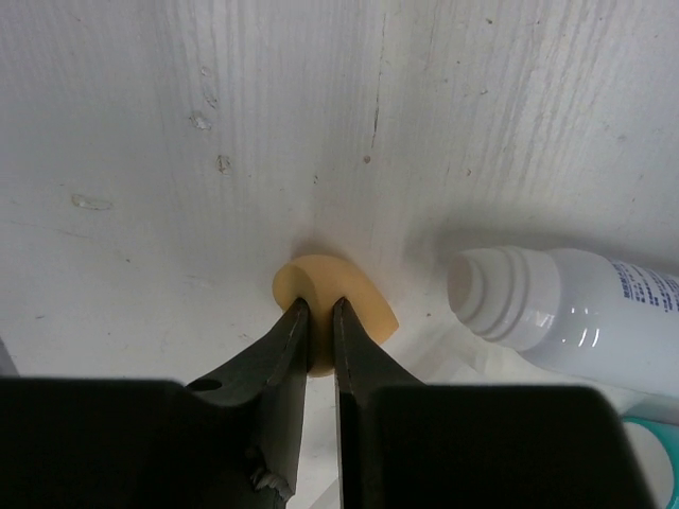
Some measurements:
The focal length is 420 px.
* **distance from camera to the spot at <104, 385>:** 1.3 in
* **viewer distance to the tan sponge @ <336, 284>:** 5.7 in
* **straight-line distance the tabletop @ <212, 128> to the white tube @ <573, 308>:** 5.0 in
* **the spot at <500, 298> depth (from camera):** 5.1 in
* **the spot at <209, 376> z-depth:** 3.1 in
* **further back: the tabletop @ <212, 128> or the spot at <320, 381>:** The spot at <320, 381>
